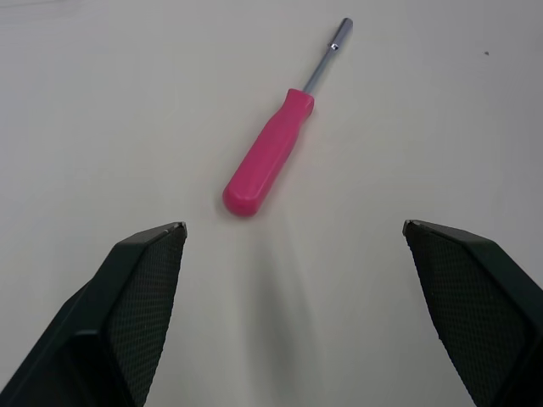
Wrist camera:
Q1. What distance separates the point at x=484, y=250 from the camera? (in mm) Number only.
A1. 70

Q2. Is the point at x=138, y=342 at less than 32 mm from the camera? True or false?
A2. false

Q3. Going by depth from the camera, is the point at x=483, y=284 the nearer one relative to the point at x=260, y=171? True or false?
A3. true

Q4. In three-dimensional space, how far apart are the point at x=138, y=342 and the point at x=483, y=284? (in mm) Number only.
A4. 70

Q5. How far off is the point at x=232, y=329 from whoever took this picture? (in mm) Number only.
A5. 159

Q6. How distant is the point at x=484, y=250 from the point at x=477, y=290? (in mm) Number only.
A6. 9

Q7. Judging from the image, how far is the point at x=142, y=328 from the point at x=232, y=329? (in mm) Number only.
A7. 97

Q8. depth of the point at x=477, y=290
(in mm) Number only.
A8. 68

